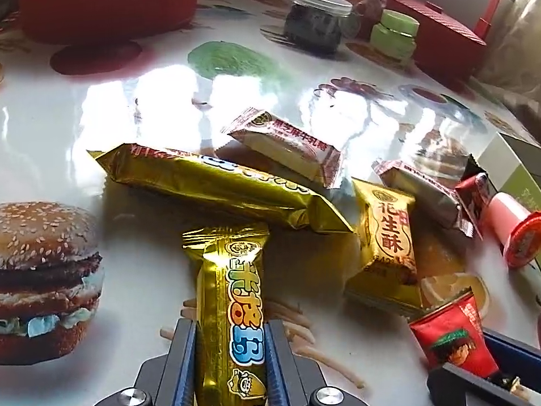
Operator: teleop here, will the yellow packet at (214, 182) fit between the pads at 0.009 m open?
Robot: No
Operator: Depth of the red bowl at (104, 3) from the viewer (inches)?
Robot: 9.6 in from the camera.
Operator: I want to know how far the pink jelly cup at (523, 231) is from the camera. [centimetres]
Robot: Somewhere near 15.7 cm.
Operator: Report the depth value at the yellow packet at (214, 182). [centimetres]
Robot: Roughly 14.7 cm.
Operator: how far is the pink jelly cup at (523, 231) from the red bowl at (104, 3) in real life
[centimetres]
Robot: Looks like 36.9 cm.
